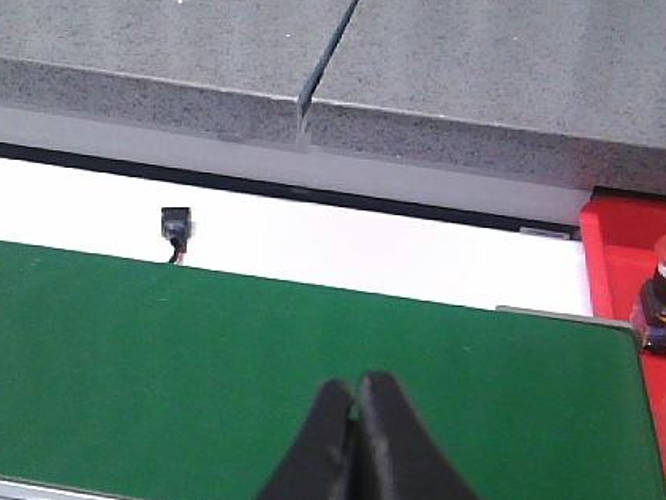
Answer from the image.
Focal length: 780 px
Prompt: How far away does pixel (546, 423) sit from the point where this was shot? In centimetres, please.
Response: 37.0

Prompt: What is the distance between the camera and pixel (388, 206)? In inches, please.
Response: 24.4

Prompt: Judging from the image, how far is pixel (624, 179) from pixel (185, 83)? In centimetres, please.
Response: 32.4

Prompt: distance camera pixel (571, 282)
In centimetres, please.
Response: 56.1

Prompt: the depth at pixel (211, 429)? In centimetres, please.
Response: 36.1

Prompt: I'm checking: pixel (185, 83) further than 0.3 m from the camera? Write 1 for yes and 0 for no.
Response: 1

